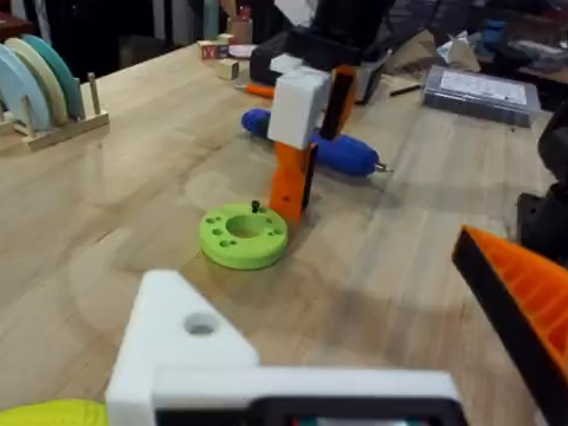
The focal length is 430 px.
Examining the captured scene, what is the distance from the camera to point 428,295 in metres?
0.411

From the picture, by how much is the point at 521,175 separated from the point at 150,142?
0.525 metres

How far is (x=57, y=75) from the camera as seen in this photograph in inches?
20.84

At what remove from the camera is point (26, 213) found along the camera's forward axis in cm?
43.4

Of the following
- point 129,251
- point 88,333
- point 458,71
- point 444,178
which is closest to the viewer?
point 88,333

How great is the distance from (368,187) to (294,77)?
252 mm

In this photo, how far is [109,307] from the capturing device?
1.151 ft

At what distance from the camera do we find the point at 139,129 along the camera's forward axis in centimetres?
61.7

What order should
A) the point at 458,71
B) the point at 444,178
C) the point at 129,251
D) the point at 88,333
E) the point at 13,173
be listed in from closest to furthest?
the point at 88,333, the point at 129,251, the point at 13,173, the point at 444,178, the point at 458,71

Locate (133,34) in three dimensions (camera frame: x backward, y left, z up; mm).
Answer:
(-2290, 815, 961)

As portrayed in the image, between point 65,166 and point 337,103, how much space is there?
0.341m

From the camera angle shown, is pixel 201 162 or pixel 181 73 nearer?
pixel 201 162

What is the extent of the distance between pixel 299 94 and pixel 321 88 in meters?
0.022

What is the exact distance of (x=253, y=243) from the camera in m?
0.410

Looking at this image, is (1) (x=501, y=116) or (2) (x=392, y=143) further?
(1) (x=501, y=116)

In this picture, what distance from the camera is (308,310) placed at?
37.6cm

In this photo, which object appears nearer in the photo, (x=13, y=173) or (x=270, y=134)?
(x=270, y=134)

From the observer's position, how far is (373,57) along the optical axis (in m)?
0.363

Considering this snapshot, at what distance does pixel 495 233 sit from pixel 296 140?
29.3 centimetres

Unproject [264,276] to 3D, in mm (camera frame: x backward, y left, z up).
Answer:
(-403, 19, -59)

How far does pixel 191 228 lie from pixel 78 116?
0.270m

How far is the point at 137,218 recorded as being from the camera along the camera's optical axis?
1.479 feet

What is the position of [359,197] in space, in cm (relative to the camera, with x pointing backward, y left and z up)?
(-53.6, -9.2, 2.0)
